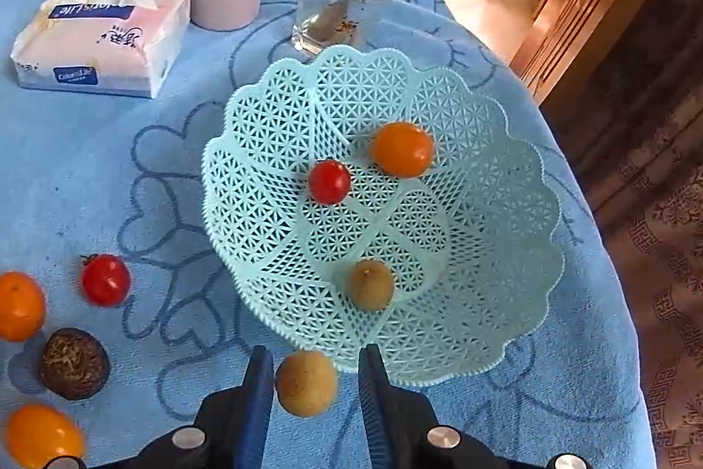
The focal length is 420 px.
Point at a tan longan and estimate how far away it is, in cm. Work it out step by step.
Location: (306, 382)
Edge pixels: (307, 351), (307, 417)
Size in the image = 417 - 351 = 66 px
Physical size: about 2.2 cm
Distance = focal length * physical size / size in the image = 420 * 2.2 / 66 = 14.0 cm
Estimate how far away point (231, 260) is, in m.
0.20
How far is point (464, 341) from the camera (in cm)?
21.8
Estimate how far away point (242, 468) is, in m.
0.07
